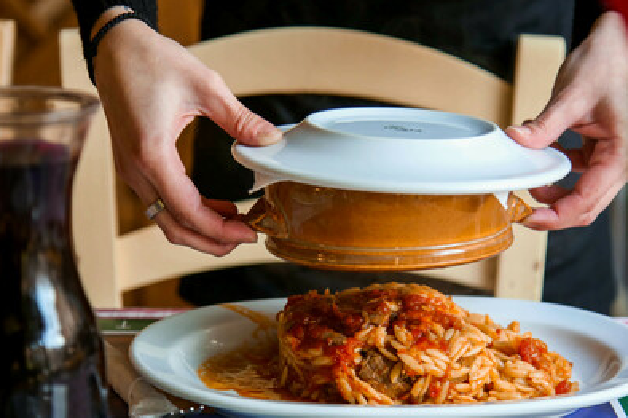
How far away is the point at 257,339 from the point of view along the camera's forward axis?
2.66 feet

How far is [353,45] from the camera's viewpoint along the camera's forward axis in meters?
1.09

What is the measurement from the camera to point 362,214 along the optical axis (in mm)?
645

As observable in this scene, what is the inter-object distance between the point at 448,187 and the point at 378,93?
1.75 feet

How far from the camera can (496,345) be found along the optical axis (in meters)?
0.73

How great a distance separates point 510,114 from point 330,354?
0.51m

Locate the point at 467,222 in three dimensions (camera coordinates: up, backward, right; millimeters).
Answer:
(-9, -663, 103)

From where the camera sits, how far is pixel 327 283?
4.17ft

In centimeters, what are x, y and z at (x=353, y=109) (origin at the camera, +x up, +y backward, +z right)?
(8, -76, 3)

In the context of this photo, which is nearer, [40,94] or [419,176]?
[40,94]

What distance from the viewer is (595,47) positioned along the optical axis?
84 cm

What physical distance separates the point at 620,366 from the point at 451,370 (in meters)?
0.14

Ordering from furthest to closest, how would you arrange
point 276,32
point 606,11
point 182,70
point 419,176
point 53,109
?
point 276,32 > point 606,11 > point 182,70 > point 419,176 > point 53,109

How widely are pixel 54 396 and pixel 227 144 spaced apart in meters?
0.78

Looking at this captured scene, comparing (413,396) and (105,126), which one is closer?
(413,396)

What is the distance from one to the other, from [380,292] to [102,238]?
44 cm

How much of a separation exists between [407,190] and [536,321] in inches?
11.7

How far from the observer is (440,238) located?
659 mm

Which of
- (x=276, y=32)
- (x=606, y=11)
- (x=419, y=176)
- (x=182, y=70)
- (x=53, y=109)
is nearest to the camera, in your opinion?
(x=53, y=109)

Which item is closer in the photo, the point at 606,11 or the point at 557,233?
the point at 606,11

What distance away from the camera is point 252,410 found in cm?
62

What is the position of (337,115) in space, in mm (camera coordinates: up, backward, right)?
(69, -739, 17)

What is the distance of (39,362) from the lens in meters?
0.45
